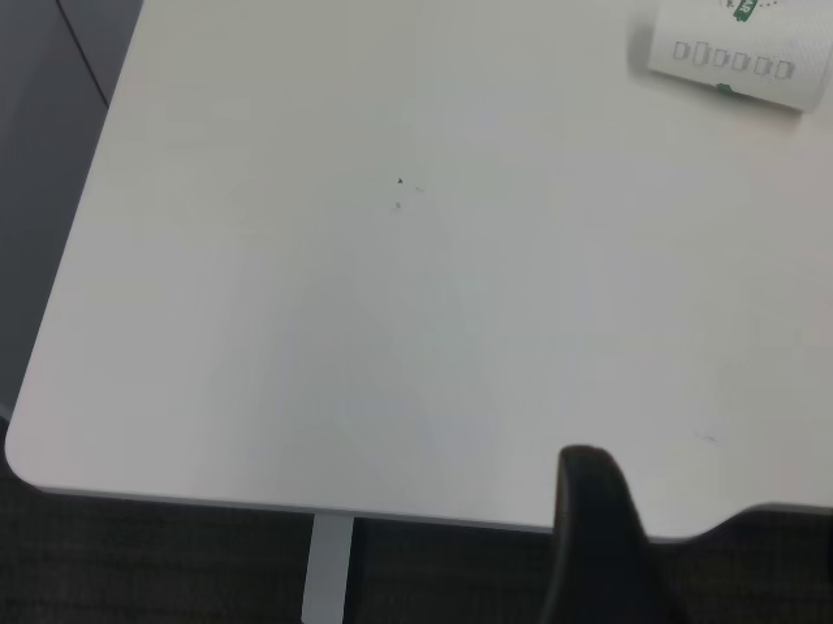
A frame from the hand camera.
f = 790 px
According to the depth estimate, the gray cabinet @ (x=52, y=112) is 39.4 inches from the camera.
